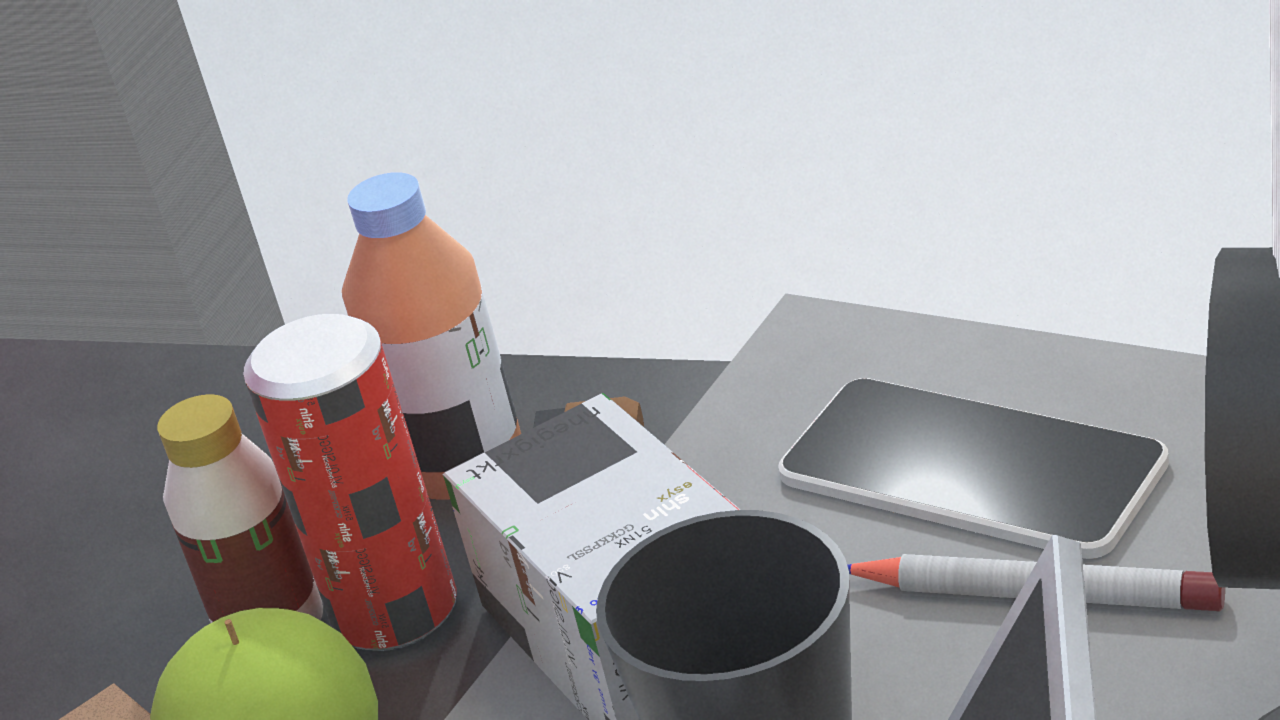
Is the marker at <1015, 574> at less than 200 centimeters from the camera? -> Yes
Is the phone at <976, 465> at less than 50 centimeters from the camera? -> No
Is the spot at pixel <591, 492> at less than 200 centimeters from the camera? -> Yes
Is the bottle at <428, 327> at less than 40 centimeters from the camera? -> No
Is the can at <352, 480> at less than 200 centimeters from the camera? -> Yes
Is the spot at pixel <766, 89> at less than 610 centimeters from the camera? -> Yes
